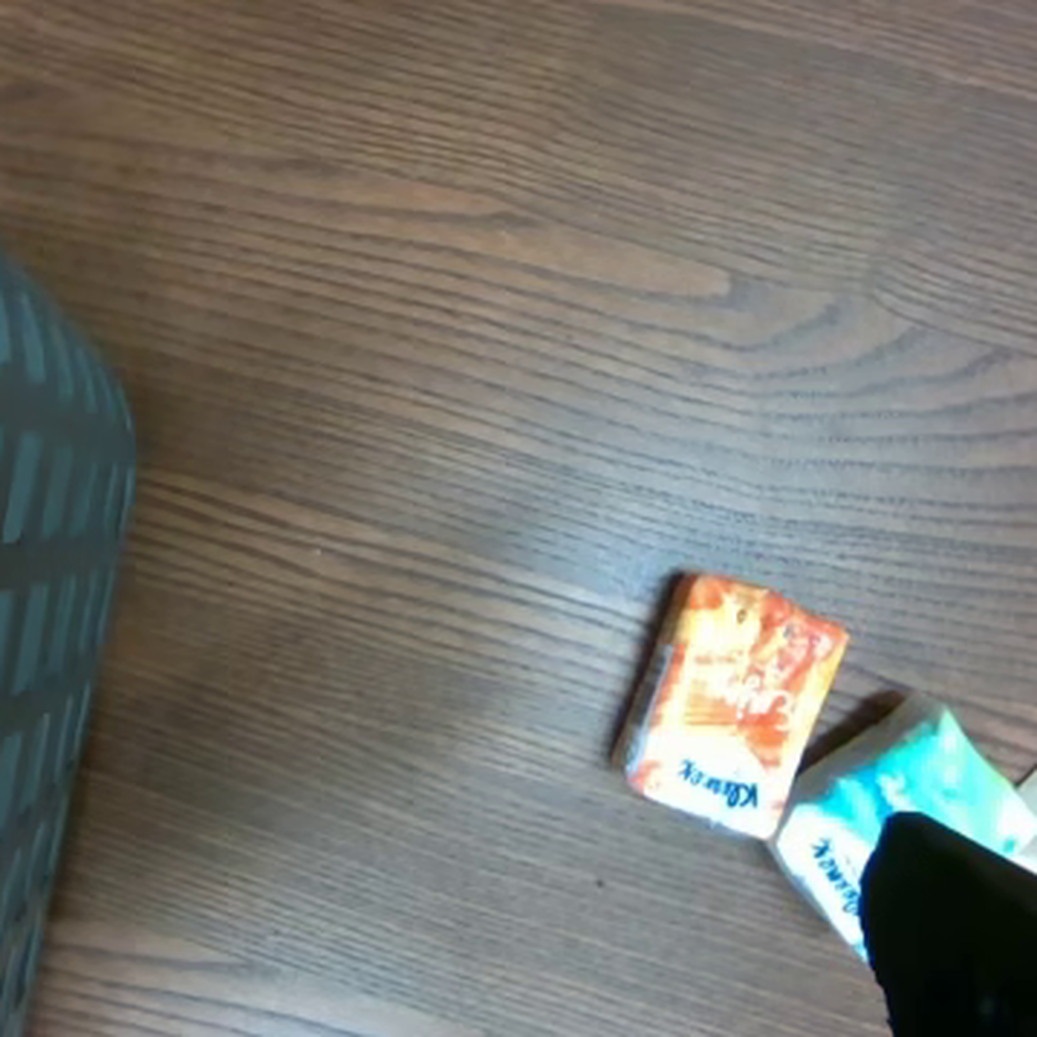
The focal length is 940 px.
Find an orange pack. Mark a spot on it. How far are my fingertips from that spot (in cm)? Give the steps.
Where the fingertips would meet: pixel (407, 853), depth ~ 9.5 cm
Orange pack: pixel (749, 657), depth ~ 30.6 cm
Forward = object depth - fingertip depth = 30.6 - 9.5 = 21.1 cm
Right of the fingertips ~ 11.0 cm
Down from the fingertips ~ 1.1 cm
Straight-line distance = sqrt(forward**2 + right**2 + down**2) = sqrt(21.1**2 + 11.0**2 + 1.1**2) = 23.8 cm
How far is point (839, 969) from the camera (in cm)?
33.0
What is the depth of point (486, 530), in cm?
33.5
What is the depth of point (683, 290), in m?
0.335
